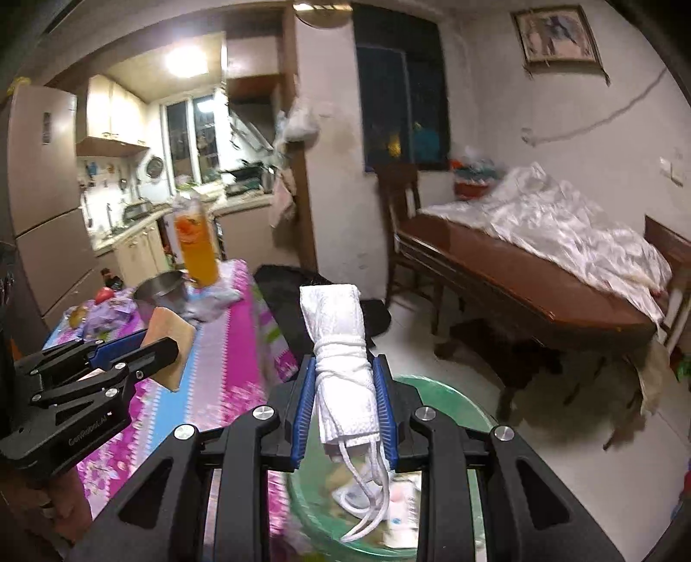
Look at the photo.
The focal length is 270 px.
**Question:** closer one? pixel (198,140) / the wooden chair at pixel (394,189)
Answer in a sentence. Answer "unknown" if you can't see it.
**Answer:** Of pixel (198,140) and the wooden chair at pixel (394,189), the one in front from the camera's view is the wooden chair at pixel (394,189).

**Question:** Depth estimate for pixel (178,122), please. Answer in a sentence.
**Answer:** The depth at pixel (178,122) is 239 cm.

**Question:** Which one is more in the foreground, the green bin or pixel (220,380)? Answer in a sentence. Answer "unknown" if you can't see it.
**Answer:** Looking at the green bin and pixel (220,380), what sits nearer the lens is the green bin.

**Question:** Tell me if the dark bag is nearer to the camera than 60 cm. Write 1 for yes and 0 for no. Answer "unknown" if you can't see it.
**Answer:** 0

